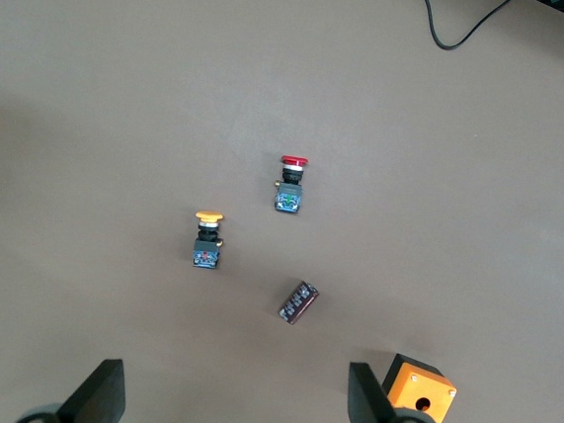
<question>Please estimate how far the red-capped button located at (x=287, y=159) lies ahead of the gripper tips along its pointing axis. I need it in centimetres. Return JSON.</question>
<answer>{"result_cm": 39.1}</answer>
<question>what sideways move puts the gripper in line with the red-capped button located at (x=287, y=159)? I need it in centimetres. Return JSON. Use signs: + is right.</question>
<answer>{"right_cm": 4.6}</answer>
